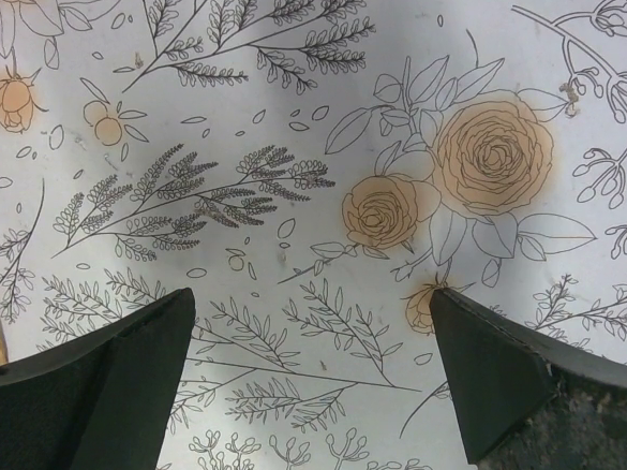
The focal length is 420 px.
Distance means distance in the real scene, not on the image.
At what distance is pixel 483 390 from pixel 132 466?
89mm

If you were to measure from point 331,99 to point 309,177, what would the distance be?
0.028 m

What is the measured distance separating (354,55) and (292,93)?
0.080ft

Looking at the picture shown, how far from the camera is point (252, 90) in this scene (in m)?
0.147

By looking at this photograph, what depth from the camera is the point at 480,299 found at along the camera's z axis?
0.494 ft

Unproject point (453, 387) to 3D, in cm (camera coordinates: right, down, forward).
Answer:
(4.4, 4.7, 12.8)

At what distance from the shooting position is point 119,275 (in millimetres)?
166

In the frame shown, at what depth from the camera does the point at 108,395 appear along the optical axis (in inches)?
3.51

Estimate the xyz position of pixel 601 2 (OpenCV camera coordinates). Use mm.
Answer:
(89, -71, 130)

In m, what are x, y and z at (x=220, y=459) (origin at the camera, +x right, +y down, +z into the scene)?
(-0.040, 0.096, 0.175)

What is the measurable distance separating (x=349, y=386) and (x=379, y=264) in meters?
0.051

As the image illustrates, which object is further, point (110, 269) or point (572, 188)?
point (110, 269)

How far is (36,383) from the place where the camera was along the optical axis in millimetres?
68

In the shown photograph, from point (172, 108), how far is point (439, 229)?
10.5cm

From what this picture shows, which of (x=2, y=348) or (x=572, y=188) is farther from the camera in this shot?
(x=2, y=348)

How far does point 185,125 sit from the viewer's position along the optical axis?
0.498 feet

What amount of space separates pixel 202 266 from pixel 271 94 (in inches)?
2.69

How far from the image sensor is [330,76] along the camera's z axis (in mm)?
143

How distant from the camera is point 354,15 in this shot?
5.47 inches

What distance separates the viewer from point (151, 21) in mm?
147
